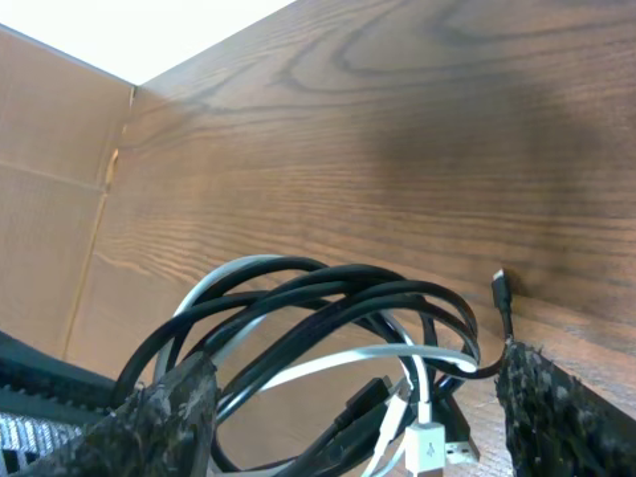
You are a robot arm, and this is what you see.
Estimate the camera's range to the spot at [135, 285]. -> 25.7 in.
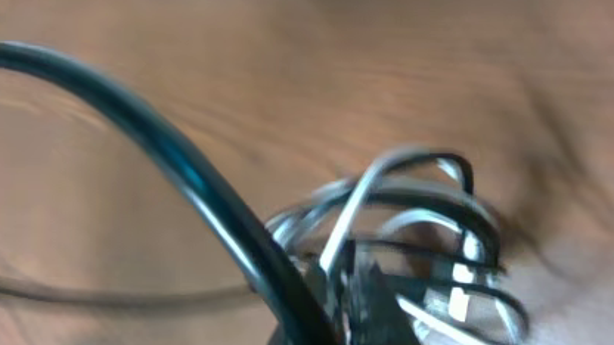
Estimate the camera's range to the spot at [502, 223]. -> 9.9 in.
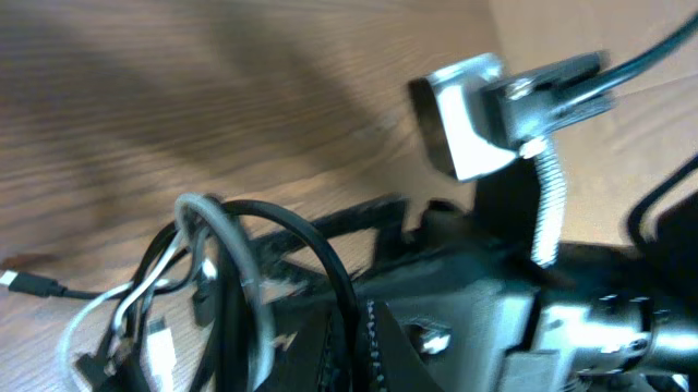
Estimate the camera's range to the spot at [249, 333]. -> 4.3 in.
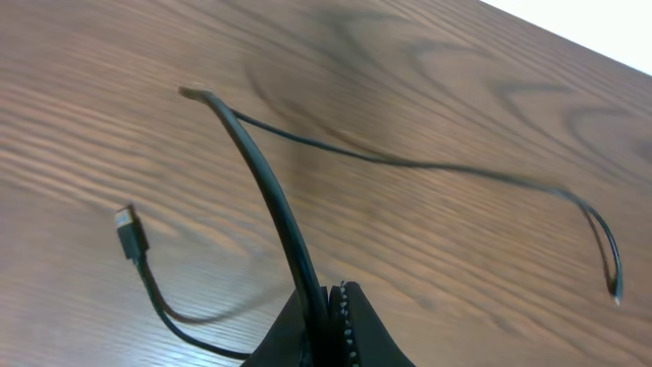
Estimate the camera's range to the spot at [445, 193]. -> 13.2 in.
